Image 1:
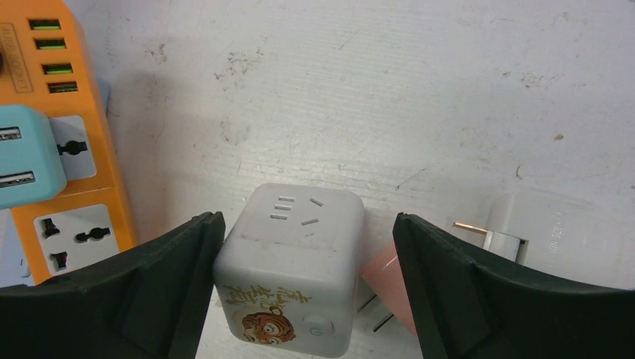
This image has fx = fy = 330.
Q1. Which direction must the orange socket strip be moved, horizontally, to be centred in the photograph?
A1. right

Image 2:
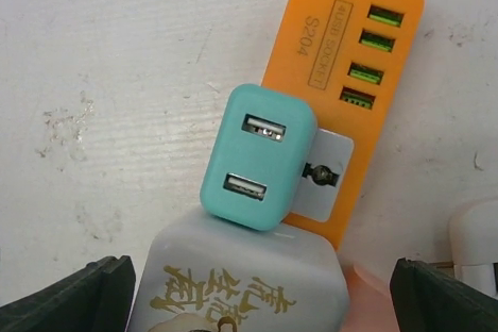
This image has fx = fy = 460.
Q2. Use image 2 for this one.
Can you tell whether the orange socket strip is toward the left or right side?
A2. right

